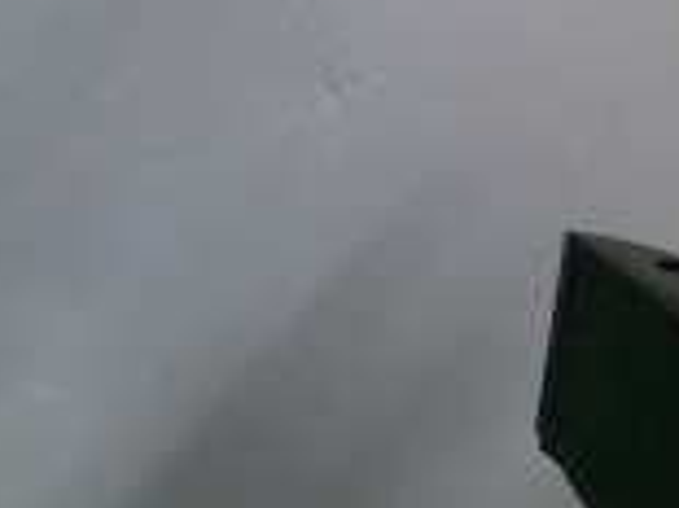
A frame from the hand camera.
(1) distance from camera to the spot at column 326, row 352? Measure in centimetres.
Solution: 14.4 cm
(2) Need depth of the spot at column 457, row 59 from the camera. Measure in centimetres.
Solution: 13.9 cm
(3) What's the depth to the spot at column 378, row 24? Measure in centimetres.
Solution: 13.8 cm
(4) how far away is the spot at column 256, row 313 from the camera in this shot
Measure in centimetres.
Solution: 14.3 cm
(5) how far away is the spot at column 387, row 19 from the camera in this shot
Measure in centimetres.
Solution: 13.8 cm
(6) From the camera, how far is the spot at column 470, row 264? Measure in centimetres.
Solution: 14.3 cm
